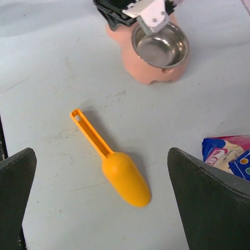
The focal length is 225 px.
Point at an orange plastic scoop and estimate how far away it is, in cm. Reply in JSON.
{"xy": [123, 179], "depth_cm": 41.4}
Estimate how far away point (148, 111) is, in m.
0.498
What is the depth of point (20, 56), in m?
0.502
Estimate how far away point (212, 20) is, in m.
0.605
